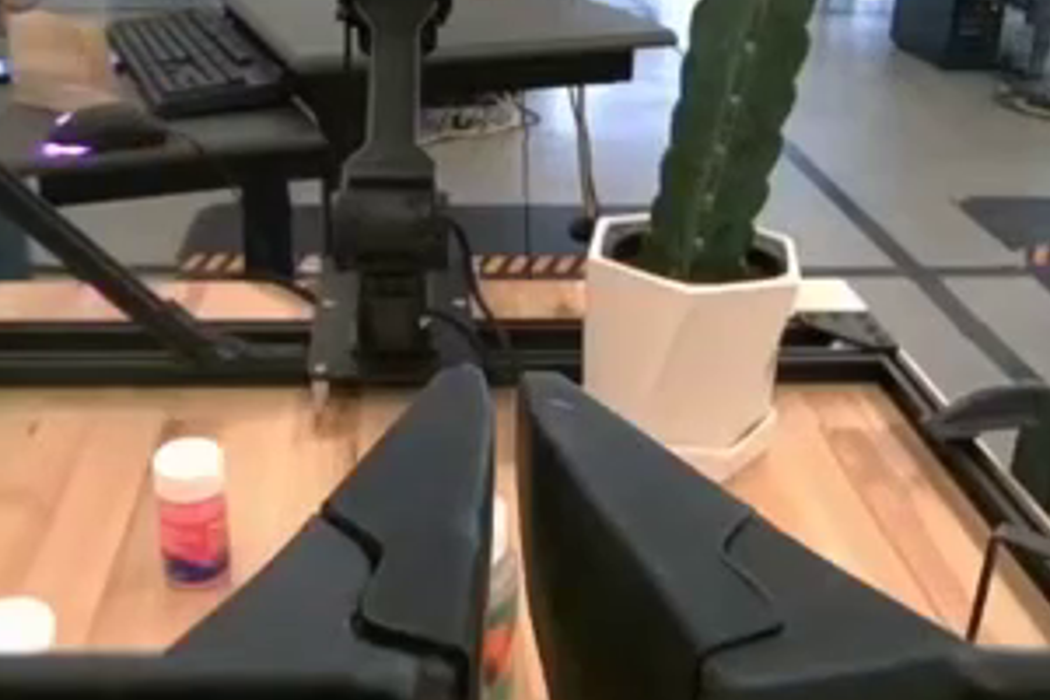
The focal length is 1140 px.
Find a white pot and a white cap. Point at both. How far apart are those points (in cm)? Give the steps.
White pot: pixel (680, 337), depth: about 68.9 cm
White cap: pixel (5, 628), depth: about 51.3 cm
Gap in the image plane: about 36.8 cm
Depth gap = 68.9 - 51.3 = 17.6 cm
Distance = sqrt(gap in the image plane^2 + depth gap^2) = sqrt(36.8^2 + 17.6^2) = 40.8 cm
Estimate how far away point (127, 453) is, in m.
0.764
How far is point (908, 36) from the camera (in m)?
5.259
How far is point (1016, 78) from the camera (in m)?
4.887
